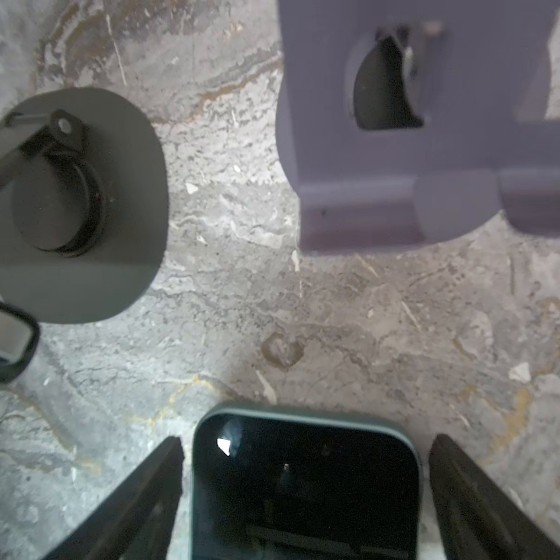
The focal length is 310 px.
In camera coordinates, the phone seen at 306,483 has a depth of 97 millimetres.
To aim the arm at the phone seen at 306,483, jog it 1 millimetre left and 9 millimetres down.
